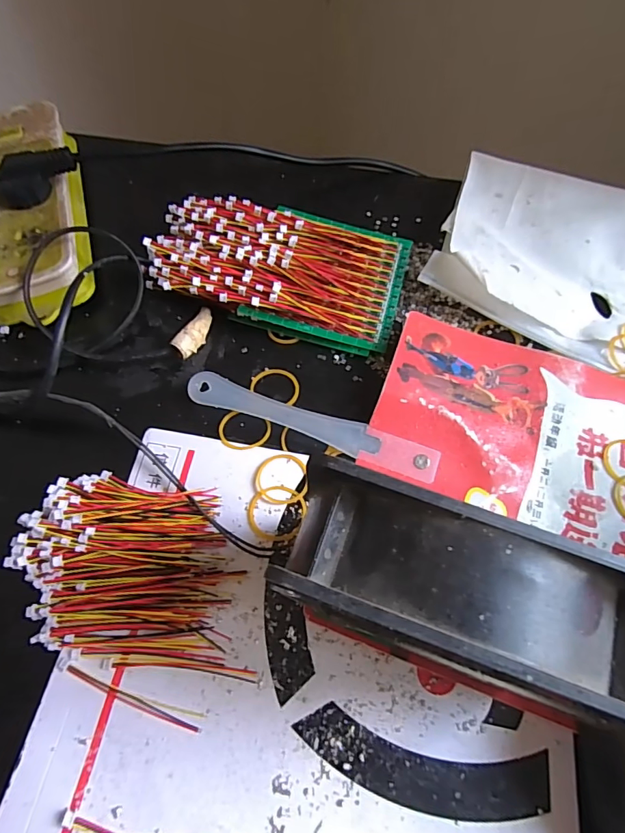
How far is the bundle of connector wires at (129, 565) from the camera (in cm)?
23.2
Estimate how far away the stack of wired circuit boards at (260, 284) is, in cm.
31.3
